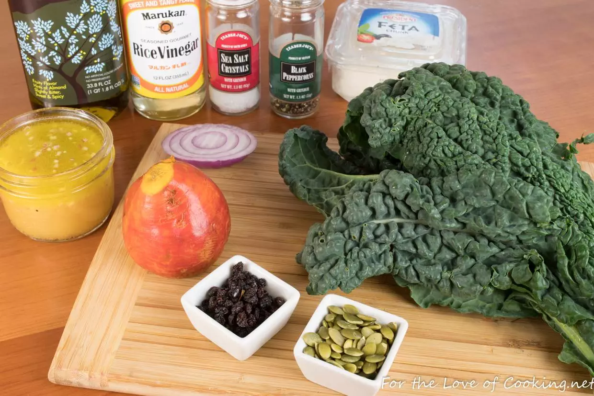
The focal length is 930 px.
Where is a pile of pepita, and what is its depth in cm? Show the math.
Location: (351, 341)
Edges: (305, 333), (390, 345)
Size in pixels = sqrt((390 - 305)^2 + (345 - 333)^2) = 86 px
Physical size ≈ 5.7 cm
Depth = focal length * physical size / size in pixels = 930 * 5.7 / 86 = 61.6 cm
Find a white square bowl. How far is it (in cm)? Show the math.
Location: (227, 334)
Edges: (186, 313), (296, 305)
Size in pixels = sqrt((296 - 186)^2 + (313 - 305)^2) = 110 px
Physical size ≈ 7.7 cm
Depth = focal length * physical size / size in pixels = 930 * 7.7 / 110 = 65.1 cm
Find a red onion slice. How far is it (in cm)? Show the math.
Location: (210, 145)
Edges: (162, 145), (256, 145)
Size in pixels = 256 - 162 = 94 px
Physical size ≈ 8.1 cm
Depth = focal length * physical size / size in pixels = 930 * 8.1 / 94 = 80.1 cm
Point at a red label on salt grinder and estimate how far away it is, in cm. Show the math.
Location: (234, 62)
Edges: (233, 30), (234, 91)
Size in pixels = sqrt((234 - 233)^2 + (91 - 30)^2) = 61 px
Physical size ≈ 5.5 cm
Depth = focal length * physical size / size in pixels = 930 * 5.5 / 61 = 83.9 cm
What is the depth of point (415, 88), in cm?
69.5
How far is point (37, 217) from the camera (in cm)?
70.9
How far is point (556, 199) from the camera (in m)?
0.658
